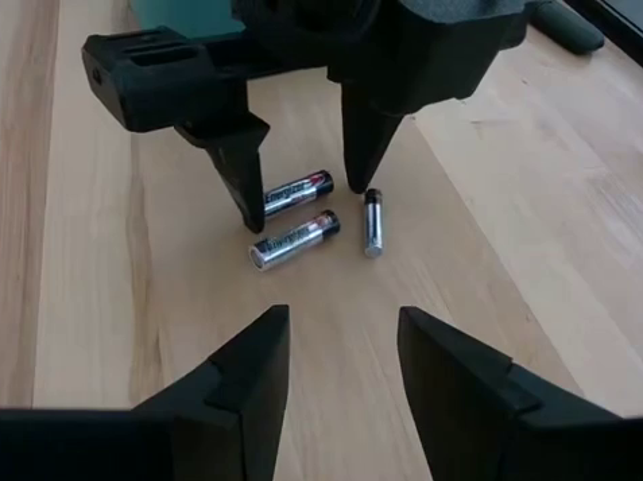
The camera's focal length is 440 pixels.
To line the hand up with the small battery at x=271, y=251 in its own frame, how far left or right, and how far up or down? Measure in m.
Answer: 0.028 metres left, 0.024 metres down.
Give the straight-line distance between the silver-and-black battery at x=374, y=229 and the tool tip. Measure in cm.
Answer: 13.5 centimetres.
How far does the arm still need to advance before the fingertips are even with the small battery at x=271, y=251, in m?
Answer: 0.107 metres.
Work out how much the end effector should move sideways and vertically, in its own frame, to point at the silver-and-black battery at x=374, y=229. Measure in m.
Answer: 0.026 metres right, 0.020 metres down.
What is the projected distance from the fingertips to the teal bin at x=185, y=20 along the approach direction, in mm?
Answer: 221 millimetres.
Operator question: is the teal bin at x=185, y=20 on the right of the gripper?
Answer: Nope.
